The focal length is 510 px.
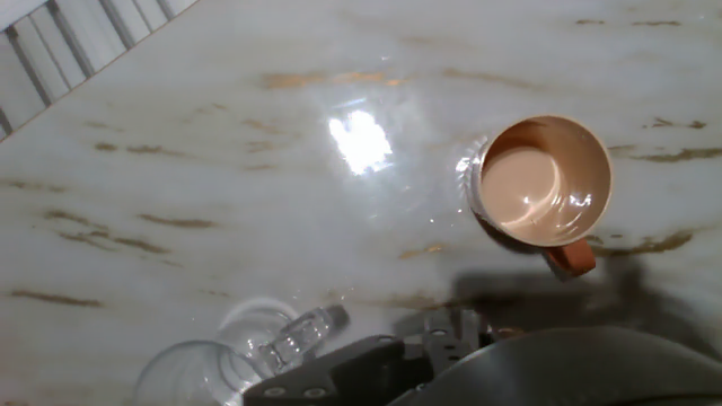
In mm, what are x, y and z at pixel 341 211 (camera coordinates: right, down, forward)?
(-23, 5, 432)

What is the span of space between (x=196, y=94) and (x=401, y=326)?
0.870 feet

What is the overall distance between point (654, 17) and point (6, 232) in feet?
1.91

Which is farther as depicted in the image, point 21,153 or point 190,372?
point 21,153

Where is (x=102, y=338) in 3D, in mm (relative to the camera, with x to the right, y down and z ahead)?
(-234, 118, 450)

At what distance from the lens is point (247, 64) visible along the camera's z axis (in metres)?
0.44

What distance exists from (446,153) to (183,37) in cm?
24.8

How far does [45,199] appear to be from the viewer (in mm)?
454

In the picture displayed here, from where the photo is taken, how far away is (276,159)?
1.432ft

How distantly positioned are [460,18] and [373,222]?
0.18 meters

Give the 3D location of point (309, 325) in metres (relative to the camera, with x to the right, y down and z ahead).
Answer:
(-0.046, 0.094, 0.397)

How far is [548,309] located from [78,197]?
415mm

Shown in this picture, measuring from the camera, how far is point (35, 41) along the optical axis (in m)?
0.46

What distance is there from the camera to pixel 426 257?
42.7cm

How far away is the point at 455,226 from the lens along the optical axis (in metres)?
0.42

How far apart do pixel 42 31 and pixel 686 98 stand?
0.55 meters

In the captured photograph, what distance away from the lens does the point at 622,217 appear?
1.359ft

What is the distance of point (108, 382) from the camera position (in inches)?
17.72

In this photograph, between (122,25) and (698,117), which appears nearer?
(698,117)

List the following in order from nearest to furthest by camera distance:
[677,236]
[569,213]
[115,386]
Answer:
1. [569,213]
2. [677,236]
3. [115,386]

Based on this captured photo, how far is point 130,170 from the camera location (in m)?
0.45

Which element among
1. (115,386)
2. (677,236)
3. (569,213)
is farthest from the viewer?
(115,386)

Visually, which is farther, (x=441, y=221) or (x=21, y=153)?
(x=21, y=153)
